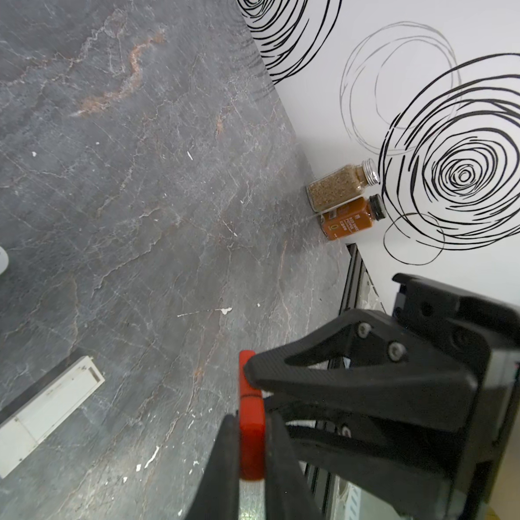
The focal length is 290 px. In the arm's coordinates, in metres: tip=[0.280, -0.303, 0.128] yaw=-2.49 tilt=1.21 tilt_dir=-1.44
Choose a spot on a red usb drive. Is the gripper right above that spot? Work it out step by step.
Red usb drive: at (250, 449)
Spot straight below the gripper: (73, 426)
Offset right in the picture ≈ -0.006 m (as if seen from straight overhead; perspective puts the point's pixel right of the landing spot)
Offset up in the picture ≈ -0.005 m
Picture right, in the arm's axes = (cos(yaw), sin(yaw)) = (cos(-2.49), sin(-2.49)) = (-0.795, -0.606)
Picture up, in the arm's axes = (-sin(yaw), cos(yaw)) = (0.606, -0.795)
Move = offset right * picture right + offset up * picture up = -0.006 * (-0.795, -0.606) + (-0.005) * (0.606, -0.795) = (0.002, 0.008) m
New position = tip + move = (0.280, -0.303) + (0.002, 0.008) = (0.282, -0.295) m
Distance to move = sqrt(0.002^2 + 0.008^2) = 0.008 m
Lined up (within 0.02 m)? 0.008 < 0.02, so yes
